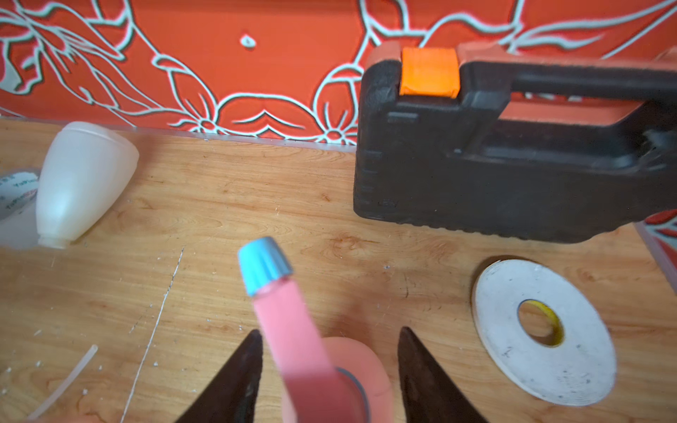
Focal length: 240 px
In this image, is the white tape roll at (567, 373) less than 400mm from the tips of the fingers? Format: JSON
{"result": true}
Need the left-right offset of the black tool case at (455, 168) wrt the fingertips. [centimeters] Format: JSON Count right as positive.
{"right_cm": 9.9}
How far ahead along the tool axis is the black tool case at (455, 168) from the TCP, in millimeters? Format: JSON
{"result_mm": 123}
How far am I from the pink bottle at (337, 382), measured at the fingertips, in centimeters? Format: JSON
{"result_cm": 3.0}
